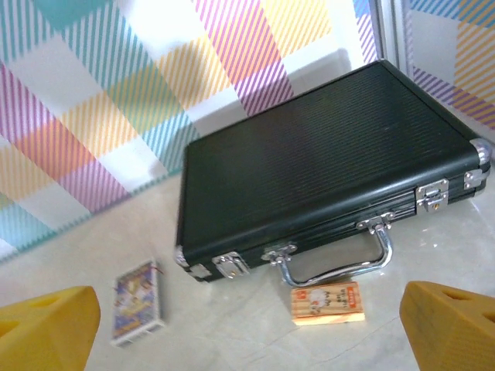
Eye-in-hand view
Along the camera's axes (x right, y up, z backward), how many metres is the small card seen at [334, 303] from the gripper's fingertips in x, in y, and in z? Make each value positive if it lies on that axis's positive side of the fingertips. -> (0.075, -0.064, -0.164)
